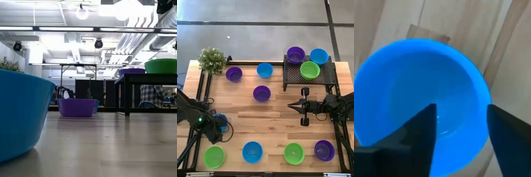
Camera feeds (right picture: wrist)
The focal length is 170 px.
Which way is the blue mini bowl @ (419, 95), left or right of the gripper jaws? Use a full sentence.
For alignment with the blue mini bowl @ (419, 95), the direction of travel is left.
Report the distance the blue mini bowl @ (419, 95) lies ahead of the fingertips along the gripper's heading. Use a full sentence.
Depth-wise, along the approach, the blue mini bowl @ (419, 95) lies in front of the fingers by 5.3 cm.
